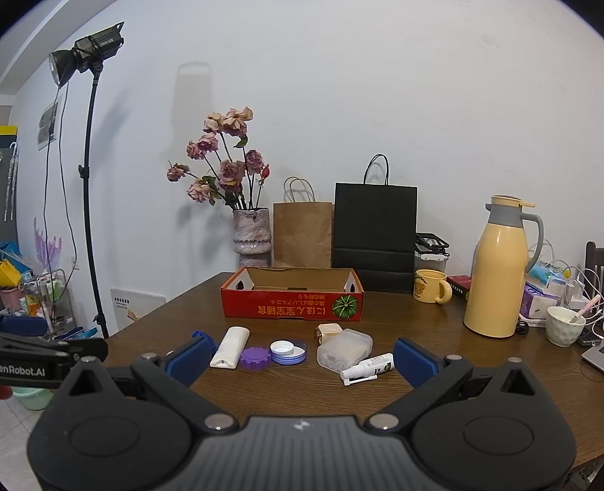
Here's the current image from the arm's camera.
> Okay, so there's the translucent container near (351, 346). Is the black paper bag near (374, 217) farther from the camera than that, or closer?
farther
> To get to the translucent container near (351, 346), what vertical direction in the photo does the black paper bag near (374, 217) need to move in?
down
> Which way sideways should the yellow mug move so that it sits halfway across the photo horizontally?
left
